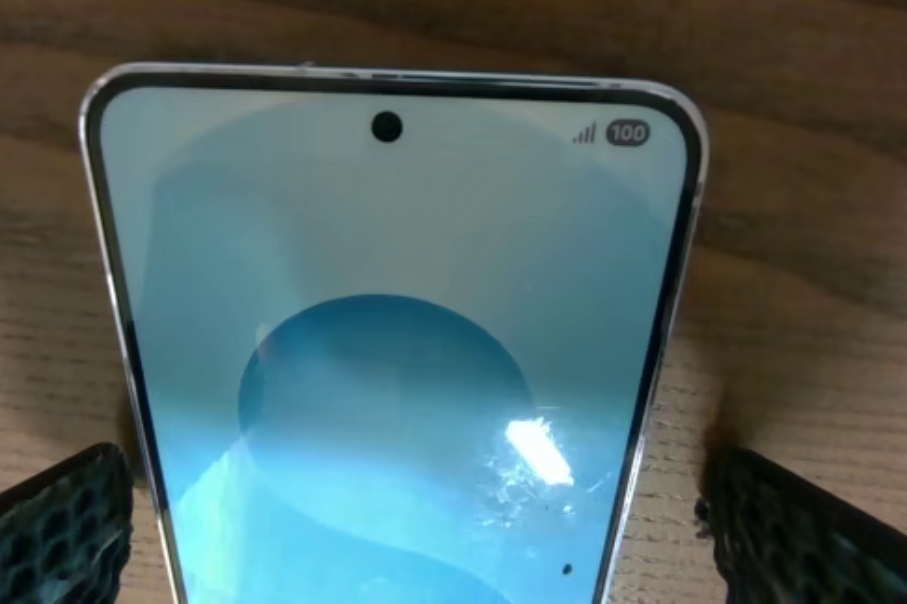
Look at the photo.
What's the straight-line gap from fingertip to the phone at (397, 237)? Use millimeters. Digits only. 44
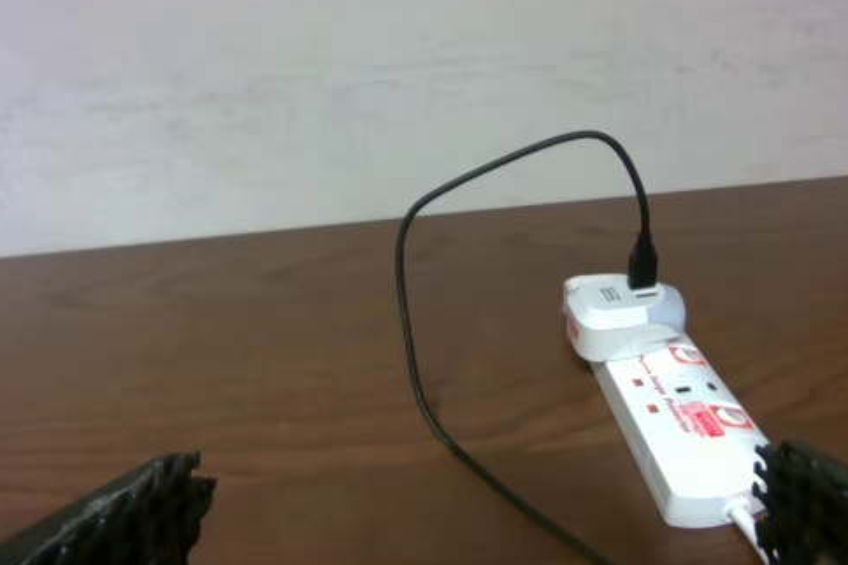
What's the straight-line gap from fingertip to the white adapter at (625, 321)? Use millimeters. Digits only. 260
